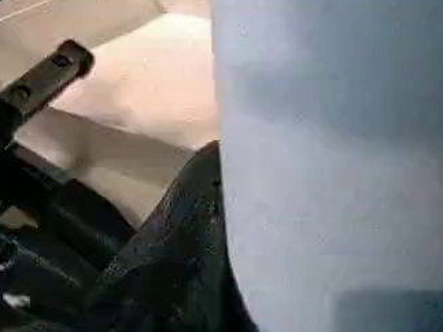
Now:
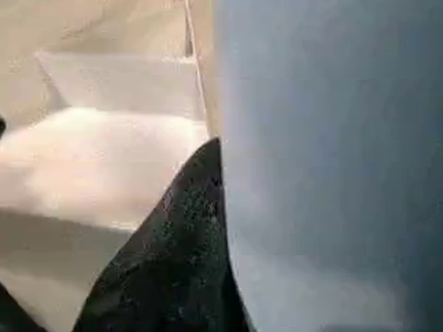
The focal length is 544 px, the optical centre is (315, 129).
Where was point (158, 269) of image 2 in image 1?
on the gripper
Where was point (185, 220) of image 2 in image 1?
on the gripper
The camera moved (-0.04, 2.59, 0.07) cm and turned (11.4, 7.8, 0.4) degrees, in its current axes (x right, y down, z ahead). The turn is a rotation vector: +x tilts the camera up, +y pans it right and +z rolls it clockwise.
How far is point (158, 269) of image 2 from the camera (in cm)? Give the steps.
Same point in image 1: it moves with the camera, so can't triangulate
Depth ≈ 6.4 cm
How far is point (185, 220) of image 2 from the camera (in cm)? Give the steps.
Same point in image 1: it moves with the camera, so can't triangulate
Depth ≈ 7.2 cm
